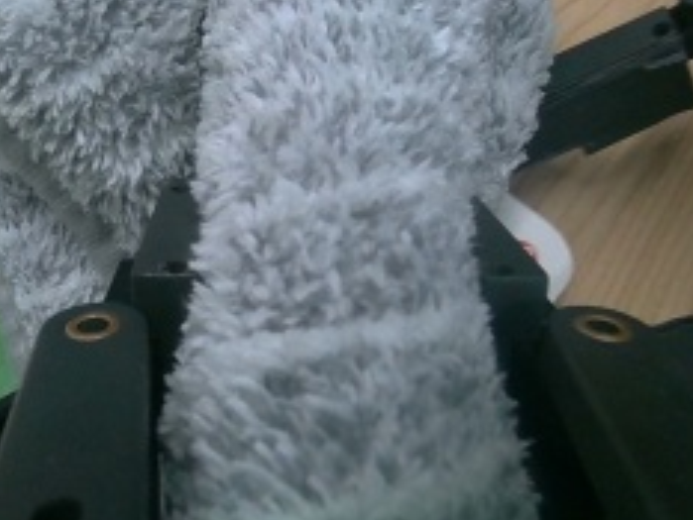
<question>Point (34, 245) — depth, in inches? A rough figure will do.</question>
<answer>about 4 inches</answer>
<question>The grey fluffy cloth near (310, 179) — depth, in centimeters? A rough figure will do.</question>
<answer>about 8 centimeters</answer>
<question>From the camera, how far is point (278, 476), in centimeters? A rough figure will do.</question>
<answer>about 6 centimeters</answer>
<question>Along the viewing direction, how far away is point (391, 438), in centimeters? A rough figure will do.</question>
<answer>about 6 centimeters</answer>
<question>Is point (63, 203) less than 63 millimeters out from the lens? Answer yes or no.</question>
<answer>no</answer>
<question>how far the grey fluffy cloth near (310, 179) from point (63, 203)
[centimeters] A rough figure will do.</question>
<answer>about 5 centimeters</answer>
